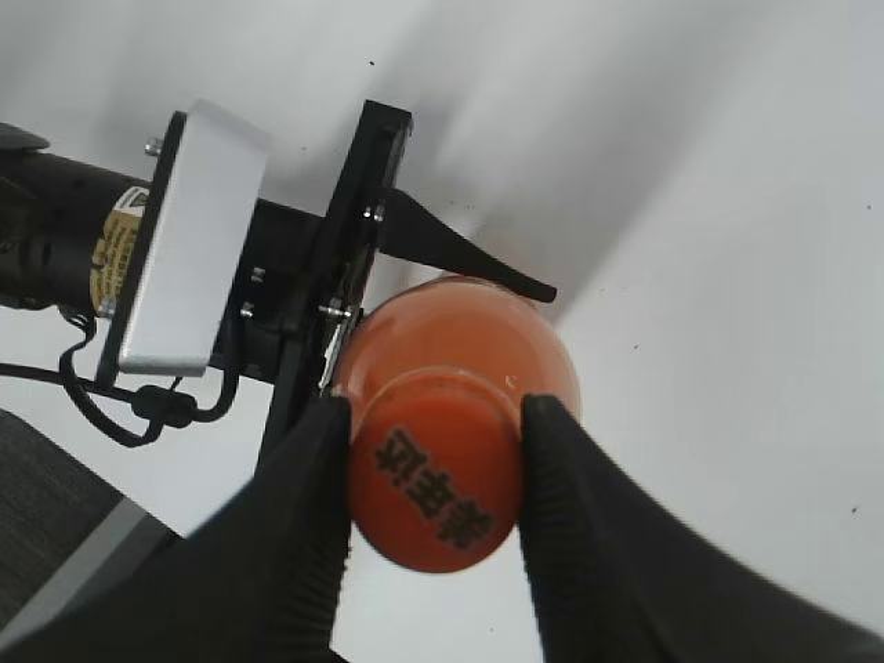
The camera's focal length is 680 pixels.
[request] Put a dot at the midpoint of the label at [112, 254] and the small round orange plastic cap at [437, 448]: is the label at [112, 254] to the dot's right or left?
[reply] Left.
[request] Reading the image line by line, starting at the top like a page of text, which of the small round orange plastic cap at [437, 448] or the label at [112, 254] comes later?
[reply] The small round orange plastic cap.
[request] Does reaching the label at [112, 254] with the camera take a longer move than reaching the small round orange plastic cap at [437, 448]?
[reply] Yes.
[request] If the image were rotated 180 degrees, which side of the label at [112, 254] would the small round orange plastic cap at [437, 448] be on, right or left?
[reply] Left.
